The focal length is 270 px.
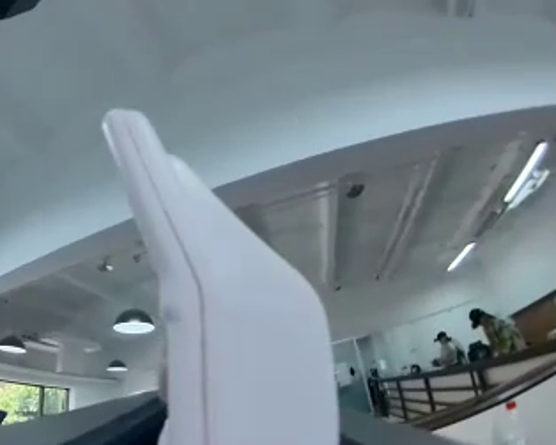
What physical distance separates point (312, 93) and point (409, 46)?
92.0 centimetres

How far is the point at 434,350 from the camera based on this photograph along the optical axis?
4.732 m

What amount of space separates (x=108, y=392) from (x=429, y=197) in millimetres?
7510

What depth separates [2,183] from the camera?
173.2 centimetres

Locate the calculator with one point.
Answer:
[236, 383]

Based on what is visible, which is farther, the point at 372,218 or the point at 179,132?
the point at 372,218

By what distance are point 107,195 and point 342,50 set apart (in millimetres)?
1890

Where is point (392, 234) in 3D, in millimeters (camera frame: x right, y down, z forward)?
(2022, 187, 4719)

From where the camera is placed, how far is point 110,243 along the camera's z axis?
1.334 meters

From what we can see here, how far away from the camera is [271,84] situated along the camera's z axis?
1718 mm

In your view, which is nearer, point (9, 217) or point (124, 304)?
point (9, 217)

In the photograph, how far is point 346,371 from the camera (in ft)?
16.893

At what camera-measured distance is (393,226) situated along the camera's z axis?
178.34 inches

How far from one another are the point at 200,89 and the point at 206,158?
0.787 m

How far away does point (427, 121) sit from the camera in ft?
4.310

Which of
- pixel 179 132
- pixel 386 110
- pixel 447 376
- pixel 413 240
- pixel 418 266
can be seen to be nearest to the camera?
pixel 386 110

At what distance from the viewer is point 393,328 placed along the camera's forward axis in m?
5.146

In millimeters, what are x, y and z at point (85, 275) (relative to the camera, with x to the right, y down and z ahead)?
(-2930, 765, 3339)
